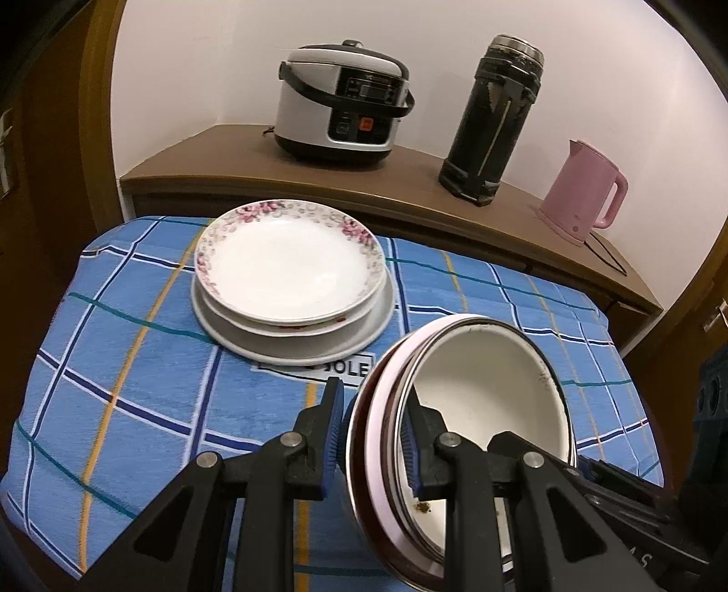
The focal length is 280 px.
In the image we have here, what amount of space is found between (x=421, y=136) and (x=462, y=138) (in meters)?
0.281

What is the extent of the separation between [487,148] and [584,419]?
0.409 metres

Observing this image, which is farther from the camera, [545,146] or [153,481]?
[545,146]

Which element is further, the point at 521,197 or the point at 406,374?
the point at 521,197

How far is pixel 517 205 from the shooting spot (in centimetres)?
54.6

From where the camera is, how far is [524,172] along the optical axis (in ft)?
2.201

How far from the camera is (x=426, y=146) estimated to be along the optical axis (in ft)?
2.104

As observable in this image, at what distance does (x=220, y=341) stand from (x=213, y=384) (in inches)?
1.36

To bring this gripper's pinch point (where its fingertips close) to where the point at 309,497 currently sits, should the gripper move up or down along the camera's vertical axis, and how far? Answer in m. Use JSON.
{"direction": "down", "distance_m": 0.017}

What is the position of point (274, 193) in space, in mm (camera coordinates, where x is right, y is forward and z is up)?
(-124, 336, 161)

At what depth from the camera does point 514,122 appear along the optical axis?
0.331m

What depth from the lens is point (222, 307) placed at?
187 millimetres

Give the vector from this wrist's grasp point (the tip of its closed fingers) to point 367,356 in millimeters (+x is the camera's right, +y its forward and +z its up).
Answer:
(1, 102, -1)

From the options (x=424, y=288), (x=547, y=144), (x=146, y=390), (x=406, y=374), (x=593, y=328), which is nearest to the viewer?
(x=406, y=374)

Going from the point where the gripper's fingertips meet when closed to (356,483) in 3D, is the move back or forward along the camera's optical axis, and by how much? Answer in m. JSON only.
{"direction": "back", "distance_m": 0.060}

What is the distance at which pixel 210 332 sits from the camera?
19.8 centimetres

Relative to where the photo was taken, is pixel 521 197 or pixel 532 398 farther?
pixel 521 197

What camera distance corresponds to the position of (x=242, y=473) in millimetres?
67

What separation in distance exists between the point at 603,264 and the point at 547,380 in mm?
640

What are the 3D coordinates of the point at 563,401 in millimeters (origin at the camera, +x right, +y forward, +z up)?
(104, 117, -47)

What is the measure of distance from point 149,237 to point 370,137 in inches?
13.36

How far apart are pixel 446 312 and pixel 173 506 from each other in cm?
28.4

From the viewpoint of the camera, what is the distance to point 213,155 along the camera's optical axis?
0.367 meters

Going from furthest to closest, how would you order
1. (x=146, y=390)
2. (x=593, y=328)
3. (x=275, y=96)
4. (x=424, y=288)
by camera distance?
1. (x=275, y=96)
2. (x=593, y=328)
3. (x=424, y=288)
4. (x=146, y=390)

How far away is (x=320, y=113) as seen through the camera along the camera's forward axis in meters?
0.317

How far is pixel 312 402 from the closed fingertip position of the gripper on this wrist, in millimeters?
80

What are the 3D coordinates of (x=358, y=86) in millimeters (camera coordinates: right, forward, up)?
(-11, 294, 315)
